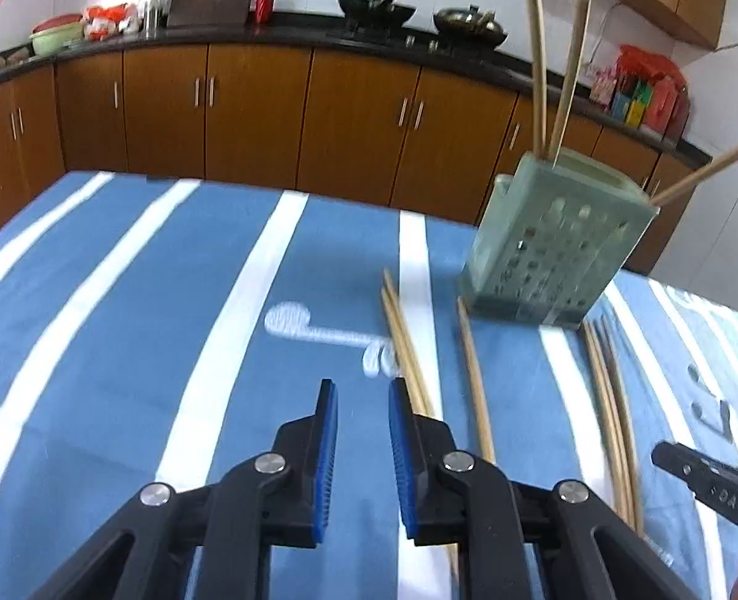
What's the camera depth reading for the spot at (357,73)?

45.2 inches

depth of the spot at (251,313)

10.6 inches

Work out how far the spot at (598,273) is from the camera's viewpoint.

11.2 inches

